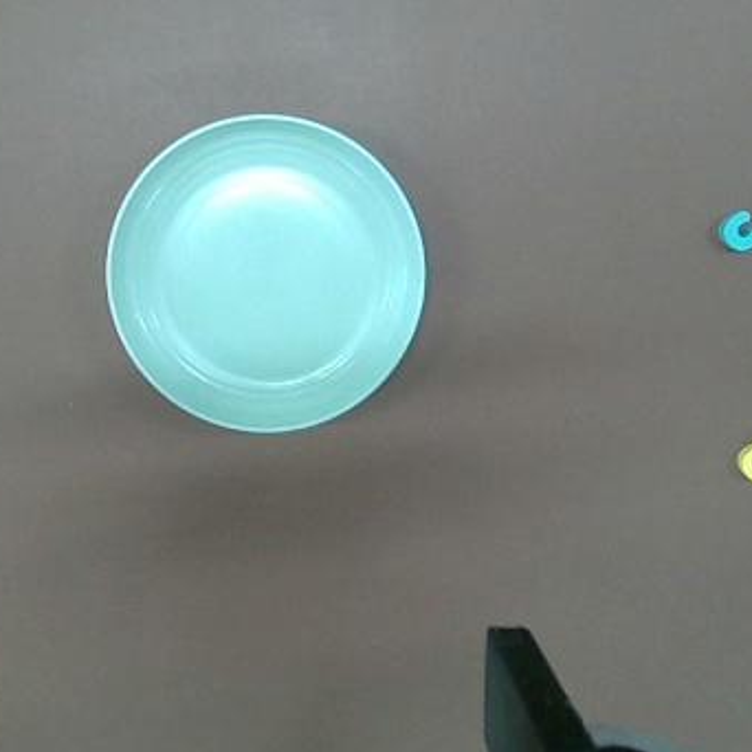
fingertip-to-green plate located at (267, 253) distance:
40 cm
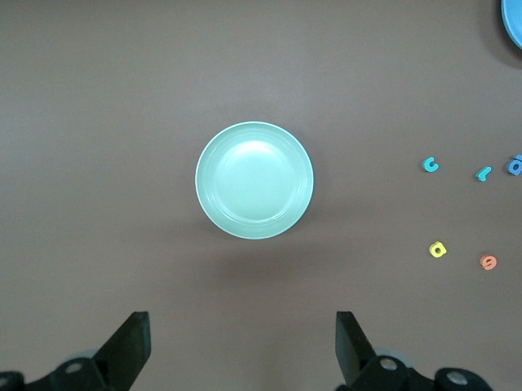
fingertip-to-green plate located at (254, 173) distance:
40 cm
